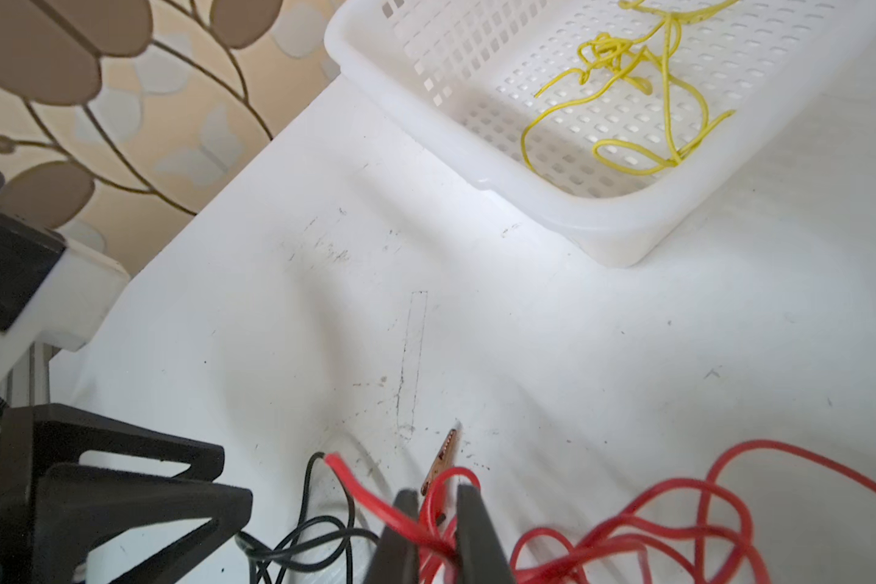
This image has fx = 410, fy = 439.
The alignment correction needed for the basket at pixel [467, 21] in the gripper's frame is 0.03 m to the right and 0.11 m up.
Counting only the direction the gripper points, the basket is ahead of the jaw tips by 0.30 m.
